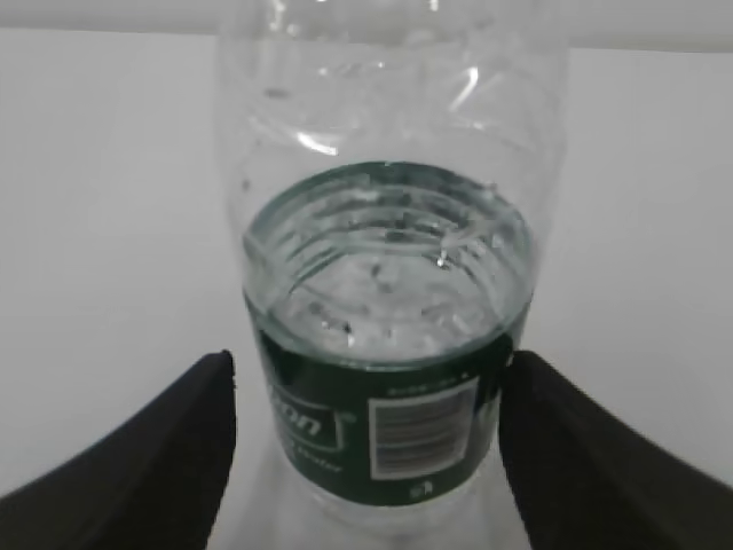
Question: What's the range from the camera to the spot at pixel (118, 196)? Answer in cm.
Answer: It's about 25.9 centimeters away.

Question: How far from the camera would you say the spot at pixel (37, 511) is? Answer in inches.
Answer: That's 2.7 inches.

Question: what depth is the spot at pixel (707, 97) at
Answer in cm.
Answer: Around 30.9 centimeters.

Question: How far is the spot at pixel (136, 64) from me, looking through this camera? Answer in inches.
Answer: Approximately 14.3 inches.

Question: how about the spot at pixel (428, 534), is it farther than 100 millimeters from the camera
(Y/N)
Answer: Y

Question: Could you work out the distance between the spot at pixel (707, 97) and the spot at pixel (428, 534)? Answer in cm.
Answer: That's roughly 28.1 centimeters.

